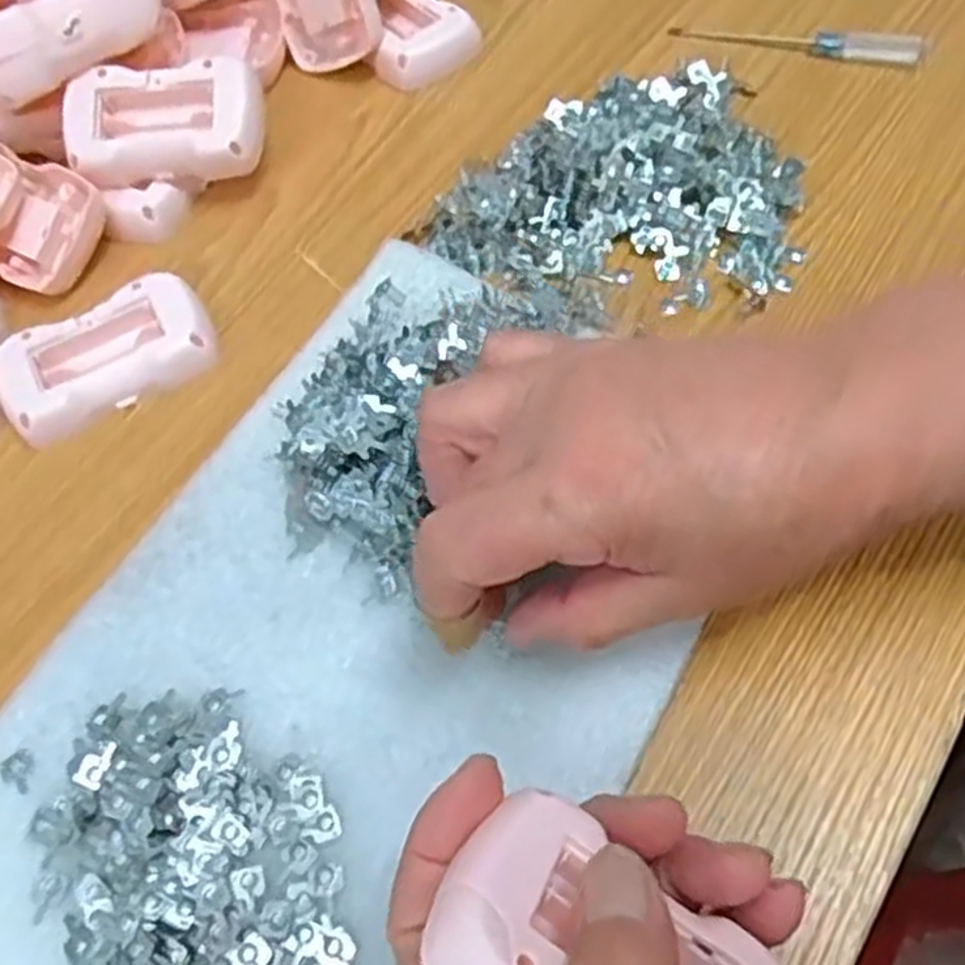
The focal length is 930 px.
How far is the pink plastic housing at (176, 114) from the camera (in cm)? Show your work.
Edge pixels: (62, 131), (265, 116)
Real size parallel to the image plane ≈ 9.0 cm
Size in the image = sqrt((265 - 62)^2 + (131 - 116)^2) = 204 px
Depth = focal length * real size / size in the image = 930 * 9.0 / 204 = 41.0 cm
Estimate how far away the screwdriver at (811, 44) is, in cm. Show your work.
Edge pixels: (667, 31), (925, 53)
Real size parallel to the image plane ≈ 12.4 cm
Size in the image = sqrt((925 - 667)^2 + (53 - 31)^2) = 259 px
Depth = focal length * real size / size in the image = 930 * 12.4 / 259 = 44.5 cm
